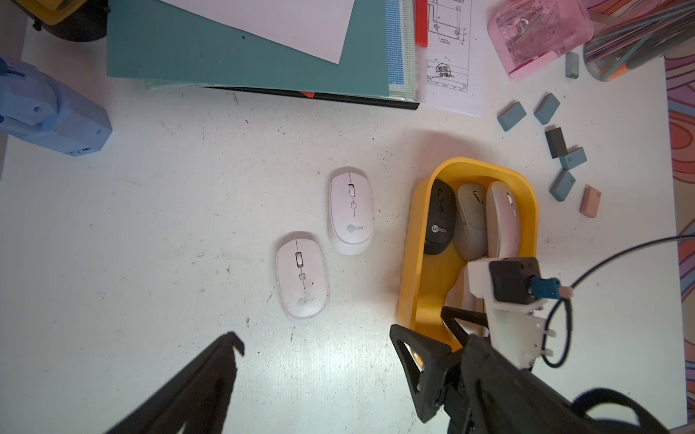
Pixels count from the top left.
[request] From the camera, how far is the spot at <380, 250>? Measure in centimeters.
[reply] 33.8
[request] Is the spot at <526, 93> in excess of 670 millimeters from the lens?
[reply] no
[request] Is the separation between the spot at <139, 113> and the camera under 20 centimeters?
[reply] no
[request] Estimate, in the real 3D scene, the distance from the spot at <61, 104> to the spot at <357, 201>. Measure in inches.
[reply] 11.6
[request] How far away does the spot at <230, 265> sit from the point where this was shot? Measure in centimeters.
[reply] 29.5
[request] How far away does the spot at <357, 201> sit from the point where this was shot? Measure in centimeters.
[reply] 30.7
